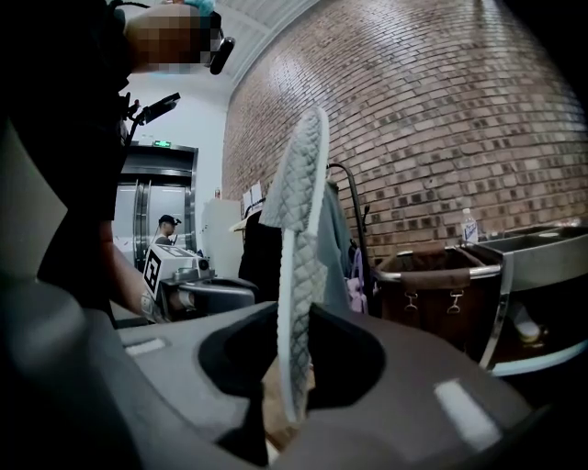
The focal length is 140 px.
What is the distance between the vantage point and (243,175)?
1777 millimetres

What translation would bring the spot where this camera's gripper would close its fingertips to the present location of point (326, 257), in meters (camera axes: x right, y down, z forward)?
(0.100, 0.016, 0.301)

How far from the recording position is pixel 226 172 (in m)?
2.323

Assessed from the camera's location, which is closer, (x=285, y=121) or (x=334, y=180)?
(x=334, y=180)

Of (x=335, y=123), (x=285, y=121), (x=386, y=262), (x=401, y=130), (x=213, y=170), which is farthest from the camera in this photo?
(x=213, y=170)

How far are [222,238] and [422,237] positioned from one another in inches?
74.98

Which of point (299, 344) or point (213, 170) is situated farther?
point (213, 170)

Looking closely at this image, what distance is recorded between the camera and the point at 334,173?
85.3 centimetres

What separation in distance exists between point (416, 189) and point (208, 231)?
2137 millimetres

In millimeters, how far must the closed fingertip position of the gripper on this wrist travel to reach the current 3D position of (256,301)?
63

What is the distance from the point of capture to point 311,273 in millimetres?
87

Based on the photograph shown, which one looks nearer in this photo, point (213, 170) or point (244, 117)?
point (244, 117)

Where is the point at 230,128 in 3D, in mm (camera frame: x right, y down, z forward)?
(-1372, -2237, 2336)

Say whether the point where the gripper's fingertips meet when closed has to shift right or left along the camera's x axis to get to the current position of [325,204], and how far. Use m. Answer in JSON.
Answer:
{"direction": "right", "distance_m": 0.110}

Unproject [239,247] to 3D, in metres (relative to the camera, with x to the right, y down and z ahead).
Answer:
(-0.751, 0.173, 1.774)

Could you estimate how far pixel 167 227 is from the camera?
136.5 cm

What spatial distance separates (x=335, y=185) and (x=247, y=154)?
165.9cm

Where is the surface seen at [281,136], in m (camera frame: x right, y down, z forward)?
(-0.139, -0.975, 1.207)

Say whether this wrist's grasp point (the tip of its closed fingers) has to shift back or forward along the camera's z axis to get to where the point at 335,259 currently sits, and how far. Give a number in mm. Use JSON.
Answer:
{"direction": "forward", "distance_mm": 288}

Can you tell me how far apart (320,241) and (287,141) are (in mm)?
1169

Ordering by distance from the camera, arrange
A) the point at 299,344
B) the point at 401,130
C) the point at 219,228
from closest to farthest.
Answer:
the point at 299,344
the point at 401,130
the point at 219,228

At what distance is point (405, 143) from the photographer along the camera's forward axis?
1.760 feet

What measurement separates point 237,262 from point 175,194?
1850 mm

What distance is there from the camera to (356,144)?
2.392 ft

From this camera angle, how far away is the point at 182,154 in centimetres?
204.7

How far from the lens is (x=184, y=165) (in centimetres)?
208.0

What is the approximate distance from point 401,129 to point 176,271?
1.038 metres
